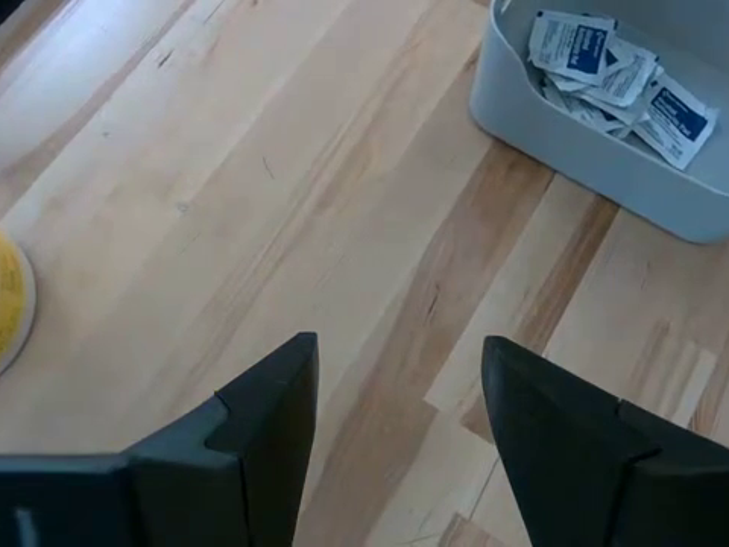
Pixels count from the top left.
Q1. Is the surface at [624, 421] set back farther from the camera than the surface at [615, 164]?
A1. No.

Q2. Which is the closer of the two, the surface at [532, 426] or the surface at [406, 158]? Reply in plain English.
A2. The surface at [532, 426] is closest.

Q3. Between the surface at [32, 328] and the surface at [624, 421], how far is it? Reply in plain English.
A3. roughly 30.6 centimetres

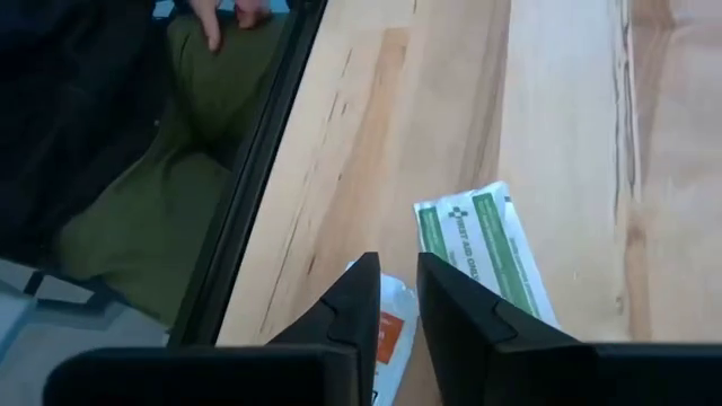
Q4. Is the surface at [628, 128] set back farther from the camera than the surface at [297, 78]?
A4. No.

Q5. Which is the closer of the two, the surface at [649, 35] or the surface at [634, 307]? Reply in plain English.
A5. The surface at [634, 307] is closest.

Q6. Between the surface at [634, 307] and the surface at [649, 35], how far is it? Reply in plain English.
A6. roughly 10.2 centimetres

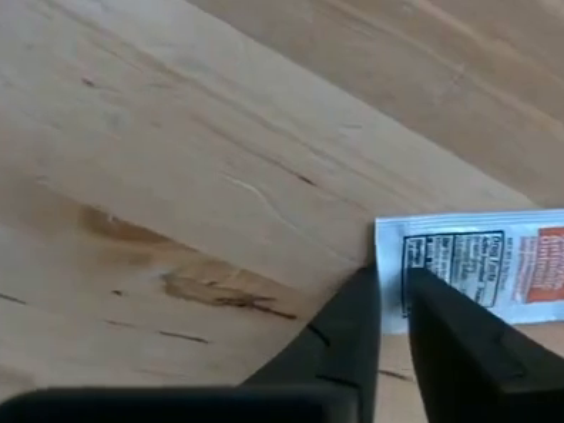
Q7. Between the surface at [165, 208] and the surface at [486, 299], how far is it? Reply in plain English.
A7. roughly 6.5 centimetres

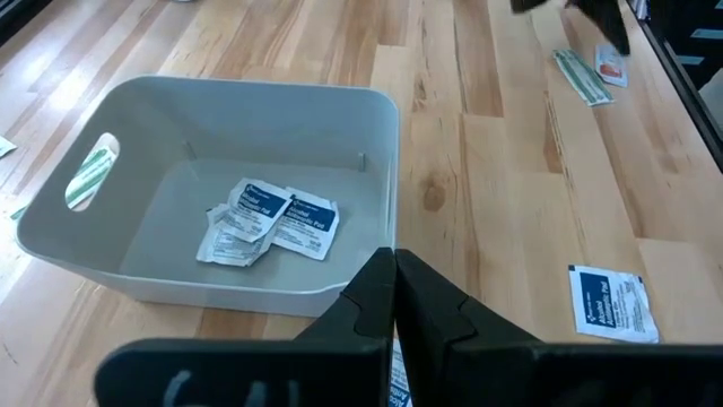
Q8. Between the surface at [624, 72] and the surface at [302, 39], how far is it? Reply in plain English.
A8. roughly 35.6 centimetres

